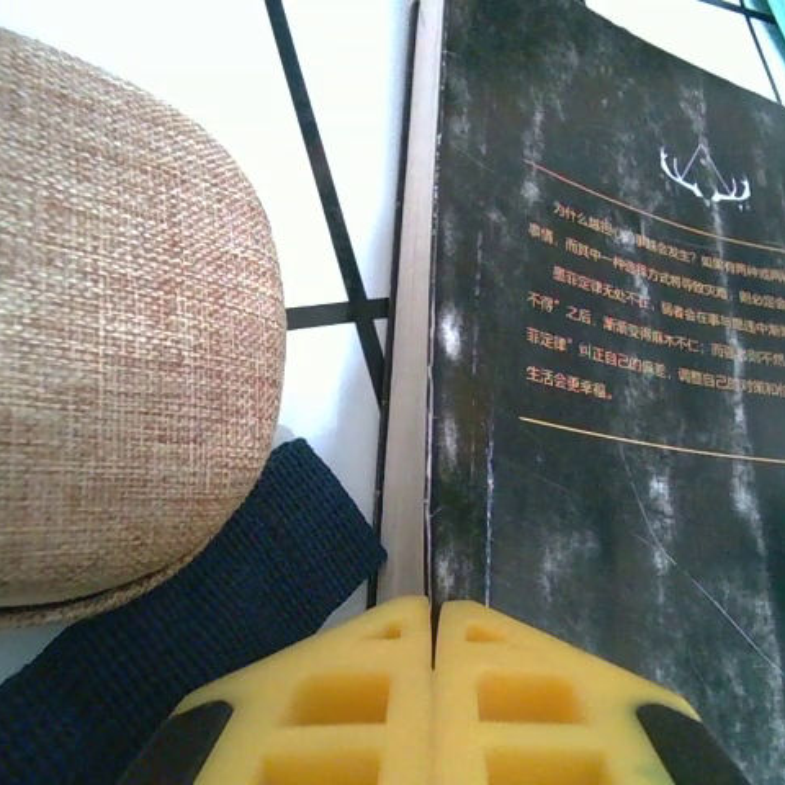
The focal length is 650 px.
- Hooking the tan woven oval pouch located at <71, 327> and towing it leftward across the picture would take it which way, away from the centre or toward the centre?
Options: away from the centre | toward the centre
- away from the centre
- If the camera pans left, does the tan woven oval pouch located at <71, 327> leave the frame later or earlier than whatever is at the centre right now?
Options: earlier | later
- later
- Would a gripper starting at the right edge of the image have more or less risk of hitting the navy knitted strap located at <152, 656> than one at the left edge?
Options: more | less
- less
